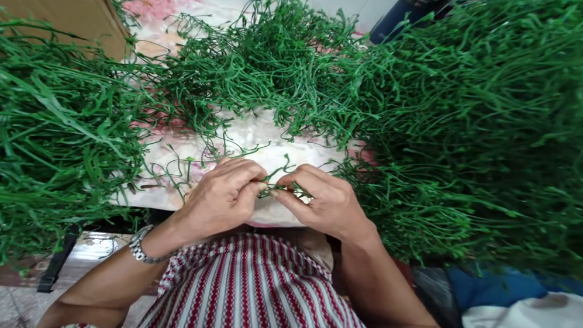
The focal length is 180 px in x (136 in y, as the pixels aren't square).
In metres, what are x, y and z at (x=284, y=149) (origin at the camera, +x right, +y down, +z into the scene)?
(-0.014, -0.033, 0.322)

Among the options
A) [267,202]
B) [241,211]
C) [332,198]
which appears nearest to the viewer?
[241,211]

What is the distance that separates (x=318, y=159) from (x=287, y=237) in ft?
0.863

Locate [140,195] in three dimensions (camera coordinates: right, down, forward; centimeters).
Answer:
(-20.9, 6.0, 22.1)

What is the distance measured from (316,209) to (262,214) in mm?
103

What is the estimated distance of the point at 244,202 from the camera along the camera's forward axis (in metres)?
0.168

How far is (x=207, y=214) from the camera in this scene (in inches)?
5.92

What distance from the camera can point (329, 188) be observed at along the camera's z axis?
0.626ft

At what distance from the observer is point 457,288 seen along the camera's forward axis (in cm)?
79.5

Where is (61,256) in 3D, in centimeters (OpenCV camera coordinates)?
(-55.6, 30.4, 35.2)

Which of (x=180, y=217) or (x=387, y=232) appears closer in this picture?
(x=180, y=217)

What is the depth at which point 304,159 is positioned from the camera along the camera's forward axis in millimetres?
328

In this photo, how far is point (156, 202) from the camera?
229mm

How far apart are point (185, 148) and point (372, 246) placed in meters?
0.291

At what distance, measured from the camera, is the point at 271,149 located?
0.316 m

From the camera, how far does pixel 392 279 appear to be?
251mm

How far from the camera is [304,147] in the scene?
0.334 m

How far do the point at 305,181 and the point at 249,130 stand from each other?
172 mm

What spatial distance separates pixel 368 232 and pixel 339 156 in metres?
0.164

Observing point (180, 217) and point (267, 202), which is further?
point (267, 202)

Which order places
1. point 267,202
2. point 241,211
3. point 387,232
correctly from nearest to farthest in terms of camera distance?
point 241,211 → point 267,202 → point 387,232

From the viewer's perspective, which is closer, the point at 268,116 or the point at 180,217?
the point at 180,217

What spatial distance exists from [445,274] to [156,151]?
3.558 feet
